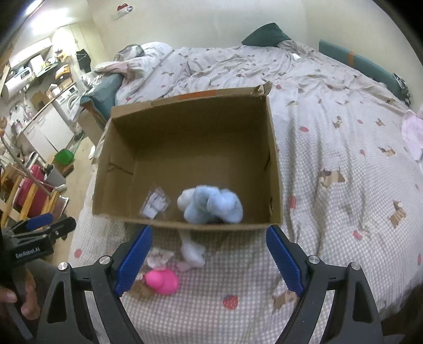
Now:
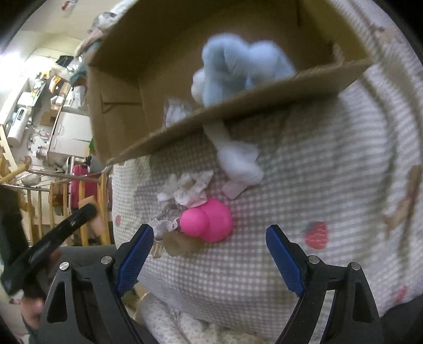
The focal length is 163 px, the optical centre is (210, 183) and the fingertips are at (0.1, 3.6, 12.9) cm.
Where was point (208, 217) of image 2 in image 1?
[164, 279]
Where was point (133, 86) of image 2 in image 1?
[131, 156]
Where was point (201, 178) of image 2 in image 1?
[166, 255]
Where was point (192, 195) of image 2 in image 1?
[157, 263]
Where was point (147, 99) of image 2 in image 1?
[139, 174]
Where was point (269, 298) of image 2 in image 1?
[196, 334]
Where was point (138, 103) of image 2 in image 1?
[130, 173]
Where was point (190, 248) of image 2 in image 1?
[145, 295]
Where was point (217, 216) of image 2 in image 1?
[170, 279]
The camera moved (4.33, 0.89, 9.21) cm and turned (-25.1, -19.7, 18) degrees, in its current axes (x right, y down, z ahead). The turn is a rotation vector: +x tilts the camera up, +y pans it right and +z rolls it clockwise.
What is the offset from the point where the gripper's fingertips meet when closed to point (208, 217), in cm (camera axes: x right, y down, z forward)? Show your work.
Same point in image 1: (164, 279)
Lens distortion: too large to triangulate
Estimated depth ≈ 13.9 cm
Right of the camera = (x - centre x) · depth / focal length = (208 - 210) · 13.9 / 163 = -0.2 cm
Down from the camera = (y - centre y) · depth / focal length = (217 - 183) · 13.9 / 163 = 2.9 cm
From the fingertips = (right, down, depth) - fingertips = (-0.2, 2.9, 13.9) - (0.1, 3.6, 12.9) = (-0.3, -0.7, 1.0) cm
Between the fingers? maybe
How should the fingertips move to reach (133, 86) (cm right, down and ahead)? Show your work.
Same point in image 1: (131, 156)
Lens distortion: too large to triangulate
Estimated depth ≈ 22.1 cm
Right of the camera ≈ -13.3 cm
Down from the camera ≈ -16.7 cm
From the fingertips = (right, down, depth) - fingertips = (-13.3, -16.7, 22.1) - (0.1, 3.6, 12.9) = (-13.4, -20.3, 9.2) cm
Between the fingers? no
